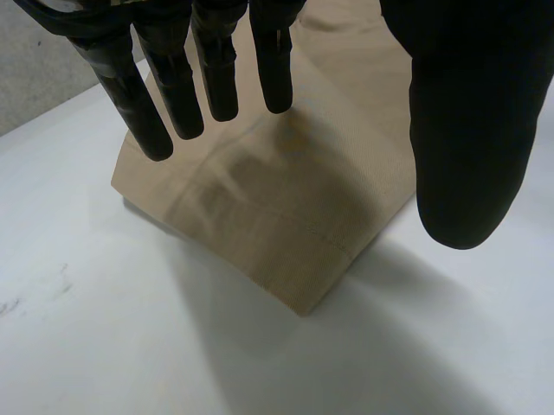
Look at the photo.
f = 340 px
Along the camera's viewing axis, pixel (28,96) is 0.62 meters out.
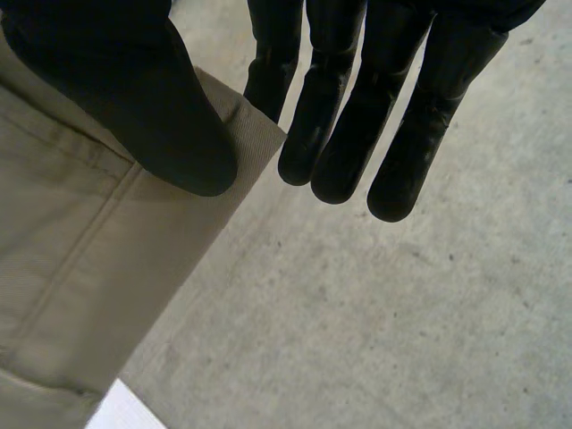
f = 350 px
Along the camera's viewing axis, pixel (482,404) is 0.59 meters out.
